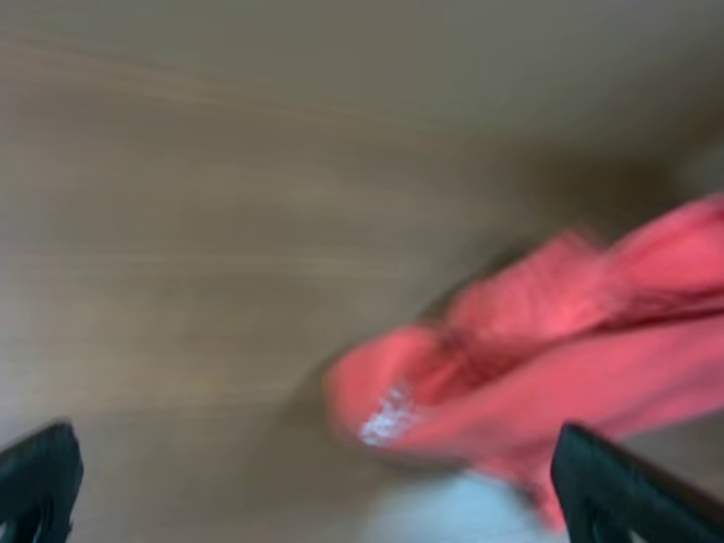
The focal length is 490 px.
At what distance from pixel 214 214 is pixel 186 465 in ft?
0.769

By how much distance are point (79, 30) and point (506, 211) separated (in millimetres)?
552

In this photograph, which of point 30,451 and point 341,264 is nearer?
point 30,451

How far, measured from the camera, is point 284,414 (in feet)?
1.287

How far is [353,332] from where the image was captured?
1.531 feet

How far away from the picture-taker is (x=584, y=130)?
2.618 feet

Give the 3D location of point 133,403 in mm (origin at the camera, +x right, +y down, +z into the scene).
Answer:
(-167, 97, 344)

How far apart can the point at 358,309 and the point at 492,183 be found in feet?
1.115

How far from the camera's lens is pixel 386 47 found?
57.2cm

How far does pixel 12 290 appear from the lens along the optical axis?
0.347 meters

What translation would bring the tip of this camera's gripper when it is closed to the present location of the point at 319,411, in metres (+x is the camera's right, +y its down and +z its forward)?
(-0.027, 0.083, 0.313)

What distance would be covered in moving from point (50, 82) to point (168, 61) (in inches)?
4.74

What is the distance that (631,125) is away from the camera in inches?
32.09

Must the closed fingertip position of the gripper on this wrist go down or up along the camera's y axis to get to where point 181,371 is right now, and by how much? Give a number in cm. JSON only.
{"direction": "down", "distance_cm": 4.5}

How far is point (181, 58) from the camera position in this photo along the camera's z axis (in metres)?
0.516

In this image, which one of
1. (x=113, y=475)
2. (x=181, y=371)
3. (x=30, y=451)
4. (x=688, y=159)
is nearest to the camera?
(x=30, y=451)

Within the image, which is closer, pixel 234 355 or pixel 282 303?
pixel 234 355

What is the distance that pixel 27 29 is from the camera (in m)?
0.445

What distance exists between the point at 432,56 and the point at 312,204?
241 mm

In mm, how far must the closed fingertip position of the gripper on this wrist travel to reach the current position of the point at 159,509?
285

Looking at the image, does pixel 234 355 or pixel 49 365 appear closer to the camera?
pixel 49 365

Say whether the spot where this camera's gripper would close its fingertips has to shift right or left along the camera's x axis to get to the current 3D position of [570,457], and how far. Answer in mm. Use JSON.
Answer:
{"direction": "right", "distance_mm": 47}

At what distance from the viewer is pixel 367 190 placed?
587 millimetres

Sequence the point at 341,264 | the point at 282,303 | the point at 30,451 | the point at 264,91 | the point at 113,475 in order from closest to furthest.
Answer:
the point at 30,451 < the point at 113,475 < the point at 282,303 < the point at 341,264 < the point at 264,91

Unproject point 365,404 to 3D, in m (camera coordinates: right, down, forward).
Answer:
(0.002, 0.112, 0.414)

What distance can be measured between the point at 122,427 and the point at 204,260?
16.1 centimetres

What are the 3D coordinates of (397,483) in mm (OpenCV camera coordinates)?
(28, 174, 404)
